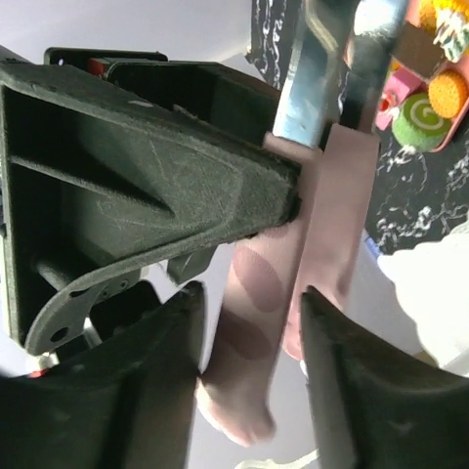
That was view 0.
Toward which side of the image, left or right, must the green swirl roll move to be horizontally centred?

Left

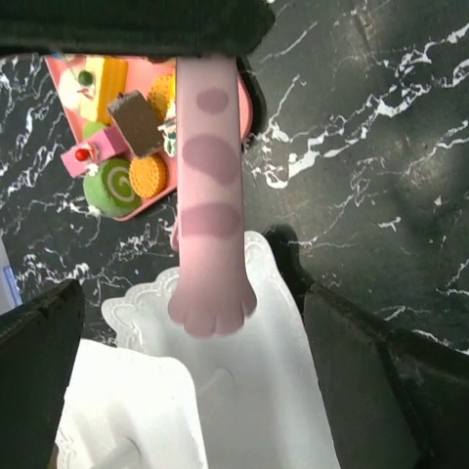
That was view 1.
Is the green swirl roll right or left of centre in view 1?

Left

